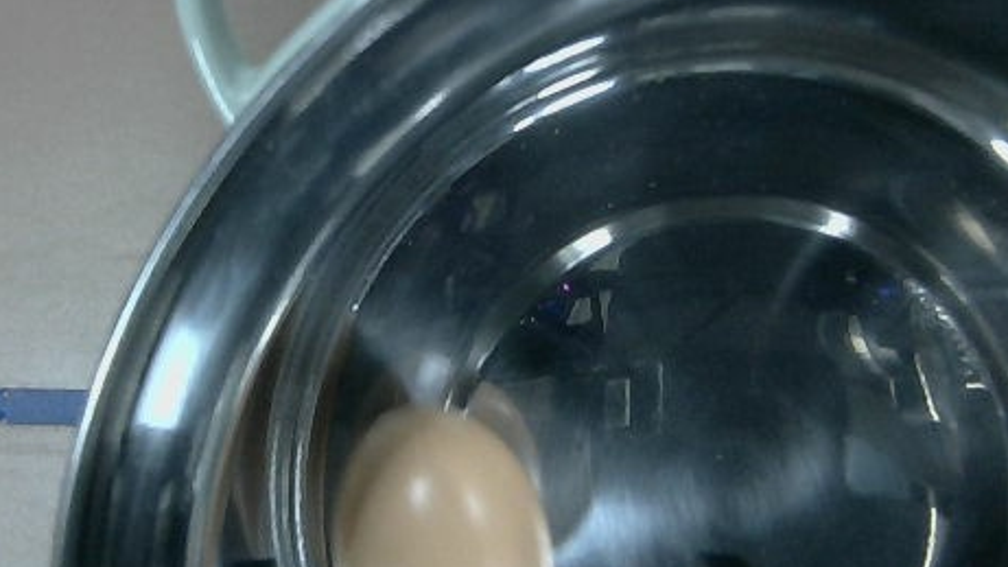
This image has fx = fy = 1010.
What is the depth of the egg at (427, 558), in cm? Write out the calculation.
Real span ≈ 4.4 cm
Opposite edges: (333, 558), (552, 558)
Apparent span = 552 - 333 = 219 px
Distance from the camera = focal length × real span / apparent span = 1010 × 4.4 / 219 = 20.3 cm
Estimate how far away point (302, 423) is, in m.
0.190
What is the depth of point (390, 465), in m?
0.198
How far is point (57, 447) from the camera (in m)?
0.281
